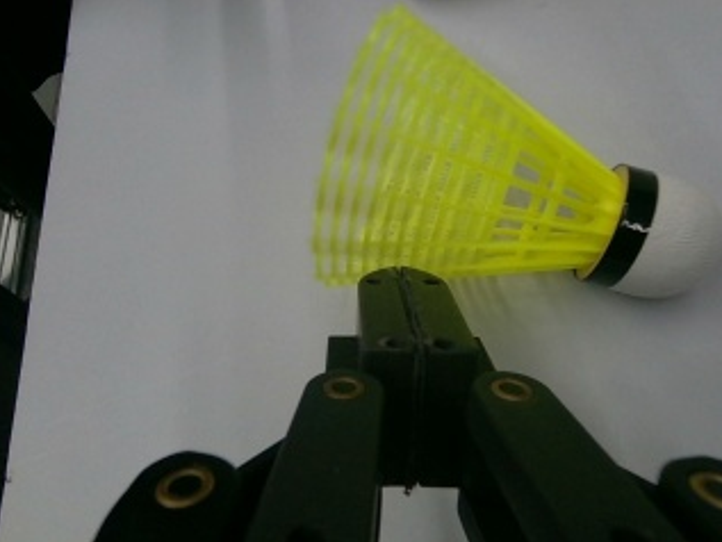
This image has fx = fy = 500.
### Is pixel 472,21 at a shallower depth than pixel 559,429? (Y/N)
N

### Give me the depth of pixel 322,21.
About 0.196m

### Which of these is closer to the viewer: pixel 324,87 or pixel 643,299?
Pixel 643,299

### What's the camera's distance to pixel 625,142?
About 0.135m

### How far do you reckon pixel 643,299 is from pixel 472,21?
About 0.111m

### Tell me how far into the scene pixel 707,397 sits, measured from the camera.
About 0.105m

### Tell me the distance between pixel 559,429 and pixel 324,87.
About 0.152m

